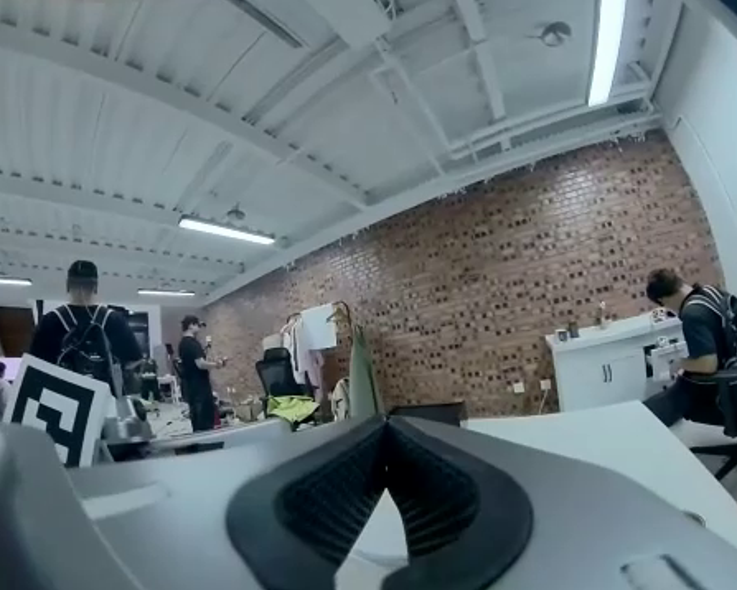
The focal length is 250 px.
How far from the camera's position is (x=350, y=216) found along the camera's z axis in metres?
3.16

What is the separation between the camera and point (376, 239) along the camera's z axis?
2.90 metres

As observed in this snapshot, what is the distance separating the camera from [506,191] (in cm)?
207.6

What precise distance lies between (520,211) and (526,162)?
0.52 metres

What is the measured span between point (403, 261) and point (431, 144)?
125.0cm

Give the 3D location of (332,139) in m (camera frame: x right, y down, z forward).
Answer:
(-0.347, -1.414, 2.057)

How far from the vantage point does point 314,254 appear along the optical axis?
350.3 centimetres

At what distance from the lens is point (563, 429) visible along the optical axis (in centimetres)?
48.3

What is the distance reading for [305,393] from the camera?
2747mm

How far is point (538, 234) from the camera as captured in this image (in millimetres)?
1905

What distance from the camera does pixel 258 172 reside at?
2.31 meters

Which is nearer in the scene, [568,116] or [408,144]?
[568,116]

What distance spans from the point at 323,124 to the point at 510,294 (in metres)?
2.21

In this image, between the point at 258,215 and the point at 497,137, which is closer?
the point at 497,137

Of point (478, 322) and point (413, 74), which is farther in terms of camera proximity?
point (478, 322)

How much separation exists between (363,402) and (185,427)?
3.08 metres

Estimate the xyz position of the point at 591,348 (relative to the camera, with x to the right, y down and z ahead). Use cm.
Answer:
(150.4, 36.8, 130.5)
